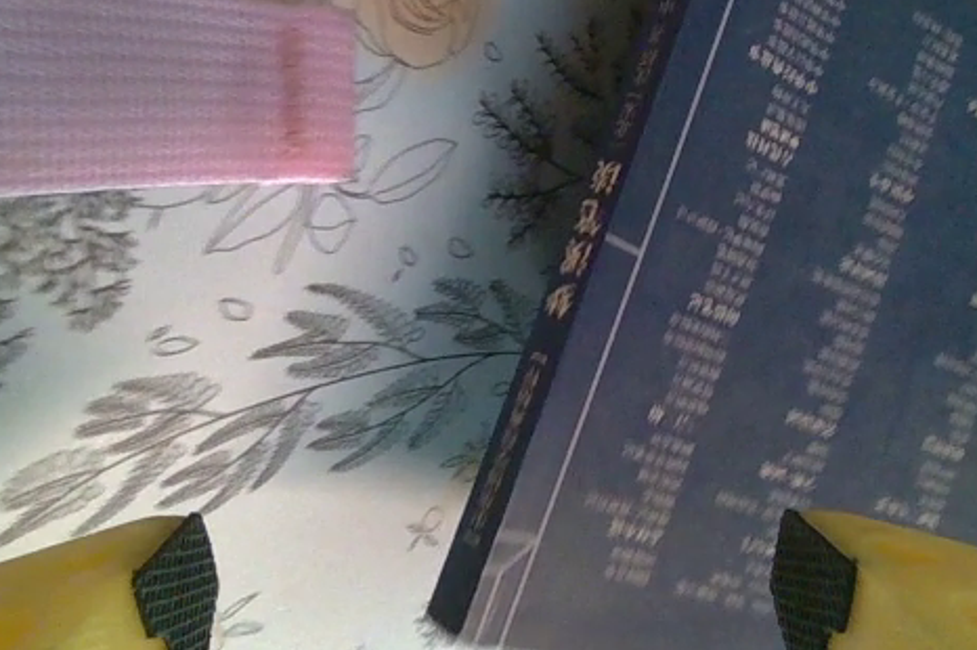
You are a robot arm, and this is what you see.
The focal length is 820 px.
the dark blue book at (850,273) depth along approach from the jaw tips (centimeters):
6.3
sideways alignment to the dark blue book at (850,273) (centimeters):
right by 6.6
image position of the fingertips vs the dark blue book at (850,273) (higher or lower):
lower
